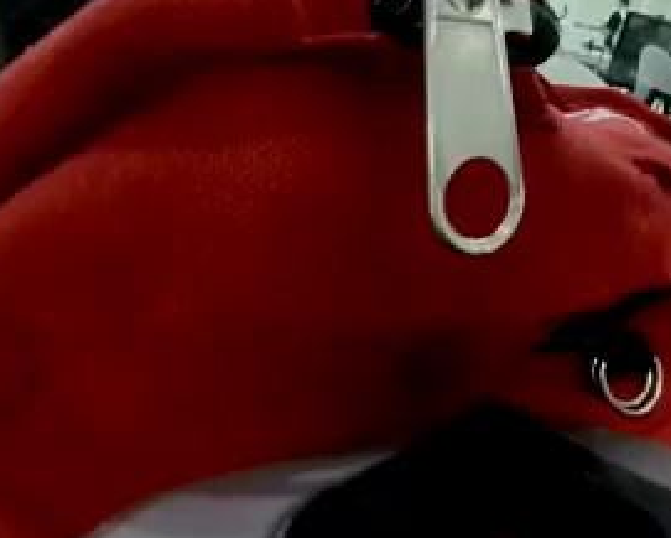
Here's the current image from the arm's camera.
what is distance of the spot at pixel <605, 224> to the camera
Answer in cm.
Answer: 7.0cm
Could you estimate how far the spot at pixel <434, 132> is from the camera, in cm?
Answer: 6.0cm
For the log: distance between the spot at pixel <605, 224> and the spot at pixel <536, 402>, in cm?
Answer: 5.2cm
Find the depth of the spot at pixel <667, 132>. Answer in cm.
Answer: 22.1cm
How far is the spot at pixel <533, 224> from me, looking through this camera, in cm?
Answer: 6.4cm
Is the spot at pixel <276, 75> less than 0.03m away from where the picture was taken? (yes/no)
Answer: No
